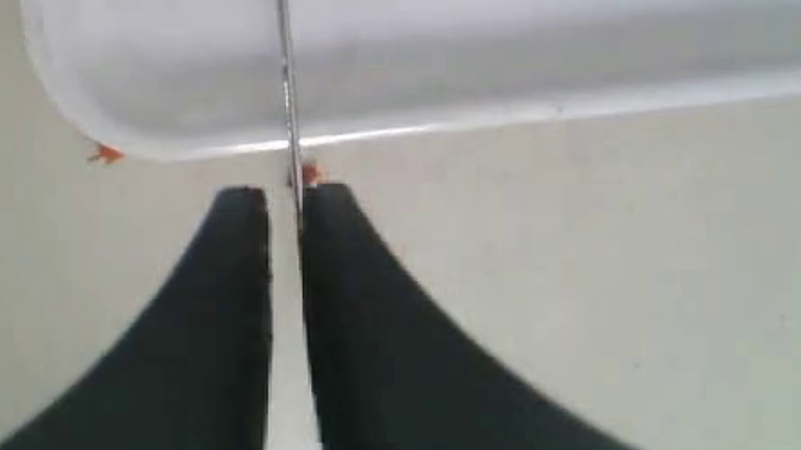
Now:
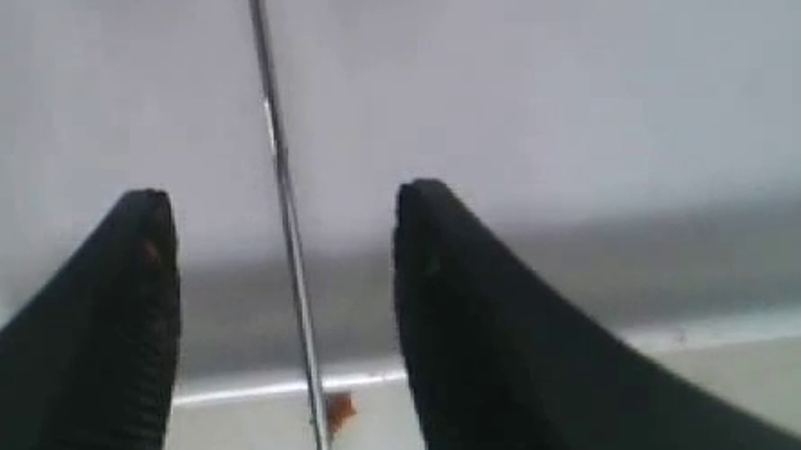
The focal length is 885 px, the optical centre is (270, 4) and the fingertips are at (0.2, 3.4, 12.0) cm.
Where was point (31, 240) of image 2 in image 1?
[93, 34]
